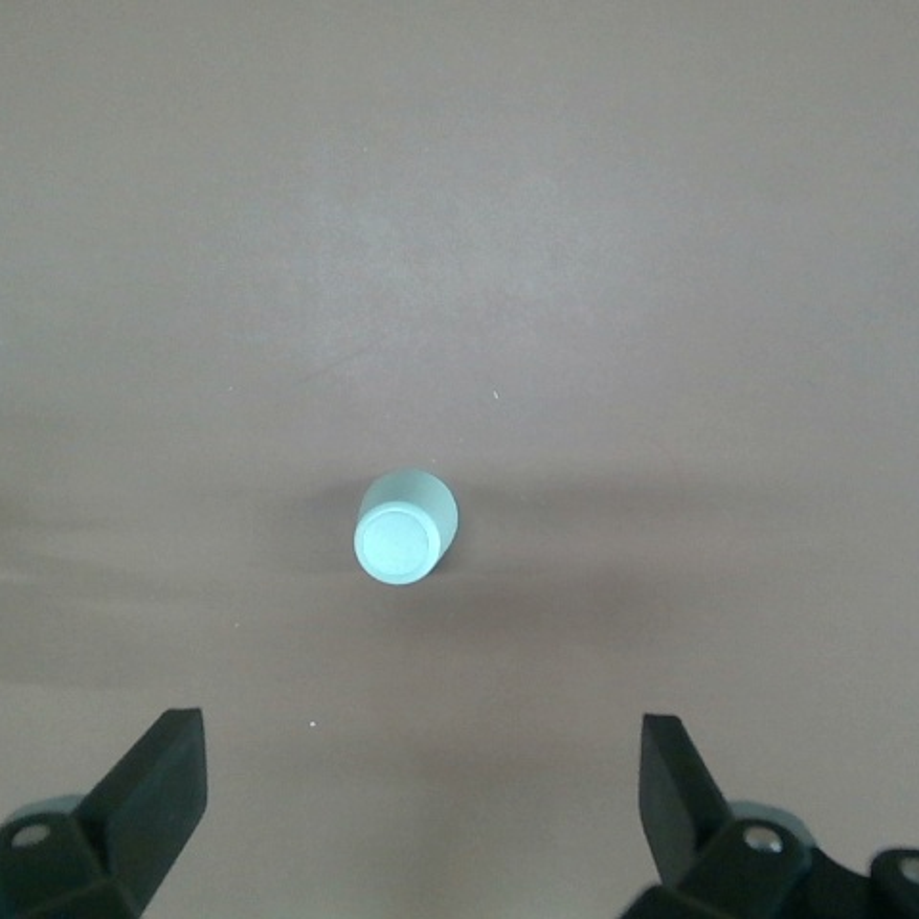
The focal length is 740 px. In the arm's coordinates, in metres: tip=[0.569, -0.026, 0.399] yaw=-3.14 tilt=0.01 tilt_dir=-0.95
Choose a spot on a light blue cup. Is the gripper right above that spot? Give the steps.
Light blue cup: pixel (408, 508)
Where the gripper would land: (464, 484)
Gap right in the image ≈ -0.035 m
Gap up in the image ≈ -0.003 m
Image right, in the arm's axes = (cos(yaw), sin(yaw)) = (cos(-3.14), sin(-3.14)) = (-1.000, -0.002)
Image up, in the arm's axes = (-sin(yaw), cos(yaw)) = (0.002, -1.000)
Move = gap right × image right + gap up × image up = -0.035 × (-1.000, -0.002) + (-0.003) × (0.002, -1.000) = (0.035, 0.003) m
Goal = tip + move = (0.569, -0.026) + (0.035, 0.003) = (0.604, -0.023) m
Length of the move = √(0.035² + 0.003²) = 0.035 m
Lined up (within 0.02 m)? 0.035 ≥ 0.02, so no
